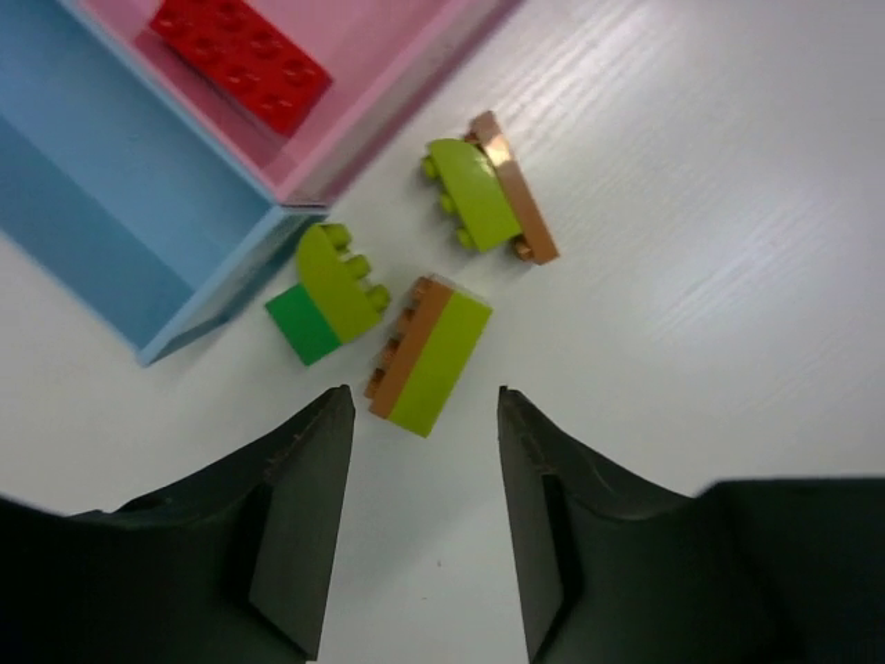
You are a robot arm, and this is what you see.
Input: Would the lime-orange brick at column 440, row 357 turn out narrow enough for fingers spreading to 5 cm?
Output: Yes.
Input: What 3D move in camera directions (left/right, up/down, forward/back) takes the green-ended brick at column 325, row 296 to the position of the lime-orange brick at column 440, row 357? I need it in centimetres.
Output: 4.7 cm to the right, 2.5 cm down and 0.6 cm forward.
